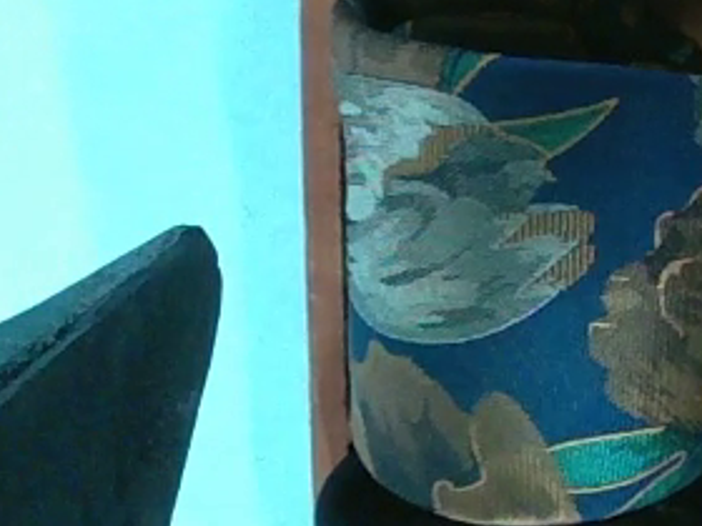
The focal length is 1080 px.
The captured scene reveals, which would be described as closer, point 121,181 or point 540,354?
point 540,354

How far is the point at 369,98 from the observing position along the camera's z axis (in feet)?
0.523

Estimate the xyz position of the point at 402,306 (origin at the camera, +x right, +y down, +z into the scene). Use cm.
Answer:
(0.8, 0.6, 16.4)

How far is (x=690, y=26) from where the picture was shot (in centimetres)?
22.2

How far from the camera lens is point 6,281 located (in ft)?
0.843

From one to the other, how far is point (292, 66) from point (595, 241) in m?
0.106

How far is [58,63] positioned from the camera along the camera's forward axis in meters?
0.243

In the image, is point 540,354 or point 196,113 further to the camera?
point 196,113

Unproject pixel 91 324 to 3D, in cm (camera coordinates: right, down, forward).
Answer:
(-2.5, 0.6, 11.5)

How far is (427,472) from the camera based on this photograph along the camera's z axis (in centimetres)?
16.7

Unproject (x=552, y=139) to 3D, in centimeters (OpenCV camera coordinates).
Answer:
(2.8, -1.7, 14.8)

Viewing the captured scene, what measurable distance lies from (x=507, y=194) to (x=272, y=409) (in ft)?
0.395

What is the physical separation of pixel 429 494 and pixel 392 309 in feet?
0.094

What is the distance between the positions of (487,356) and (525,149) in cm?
3.1

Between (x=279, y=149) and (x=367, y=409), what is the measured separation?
8.5 cm

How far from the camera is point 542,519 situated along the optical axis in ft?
0.531

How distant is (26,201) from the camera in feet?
0.826

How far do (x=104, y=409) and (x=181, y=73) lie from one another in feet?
0.445

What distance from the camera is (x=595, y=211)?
15.1 centimetres

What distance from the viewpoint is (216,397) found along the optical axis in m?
0.258
